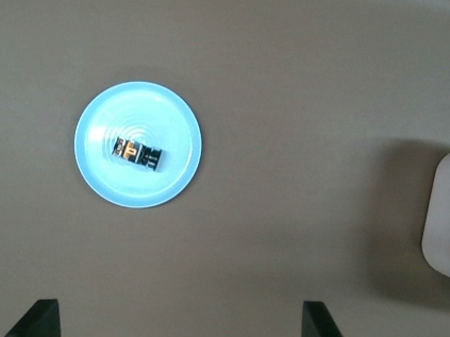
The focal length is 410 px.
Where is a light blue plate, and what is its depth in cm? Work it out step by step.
Position in the image: (143, 113)
Edge pixels: (93, 100), (182, 189)
Size in pixels = √((182 − 93)² + (189 − 100)²) = 126 px
Real size ≈ 18.7 cm
Distance from the camera = focal length × real size ÷ size in pixels = 410 × 18.7 ÷ 126 = 60.8 cm
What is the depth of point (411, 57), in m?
0.651
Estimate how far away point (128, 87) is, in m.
0.610
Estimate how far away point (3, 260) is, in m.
0.610
